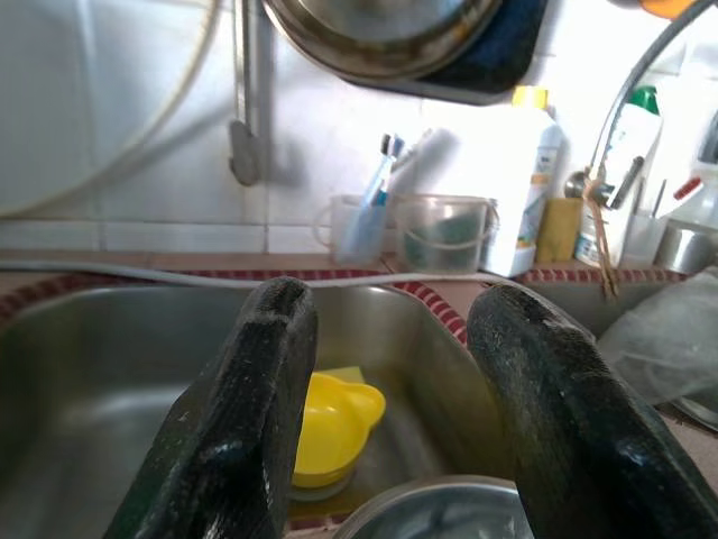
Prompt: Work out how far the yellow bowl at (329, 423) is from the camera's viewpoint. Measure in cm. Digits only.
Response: 45.4

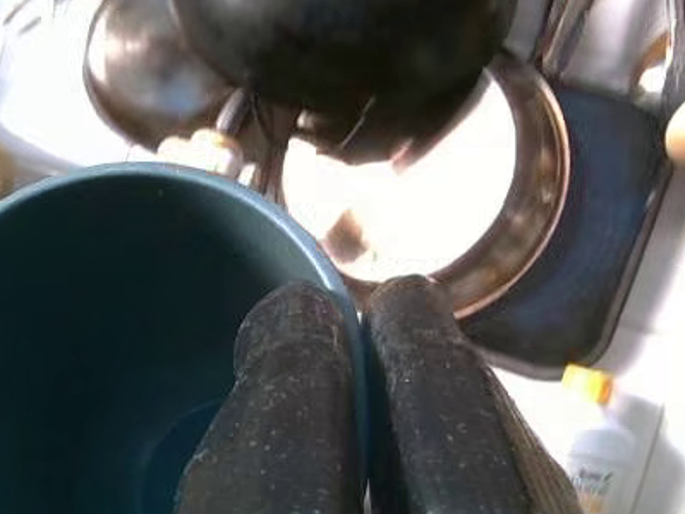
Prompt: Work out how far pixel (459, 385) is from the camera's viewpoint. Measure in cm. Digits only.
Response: 7.1

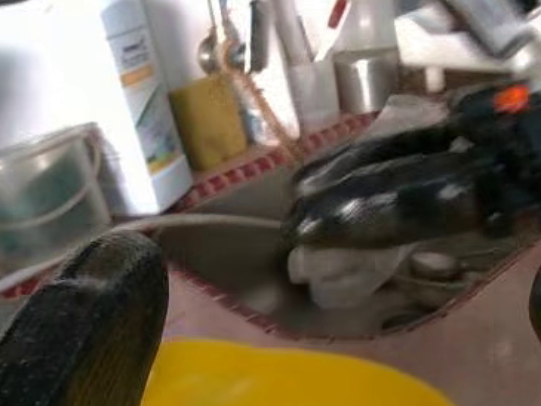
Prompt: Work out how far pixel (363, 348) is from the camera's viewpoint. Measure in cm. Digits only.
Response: 32.0

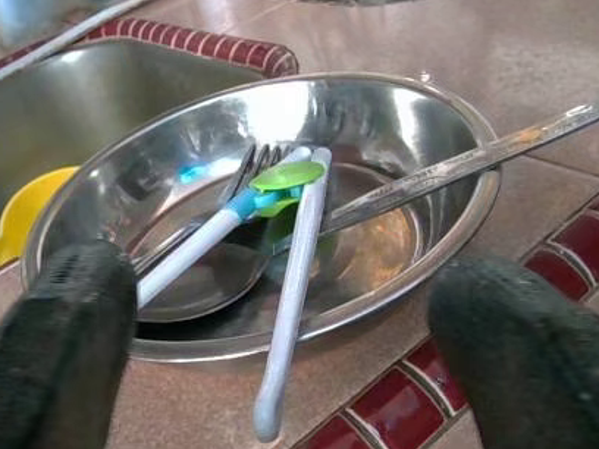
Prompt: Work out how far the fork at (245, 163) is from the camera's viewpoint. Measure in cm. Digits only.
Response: 23.6

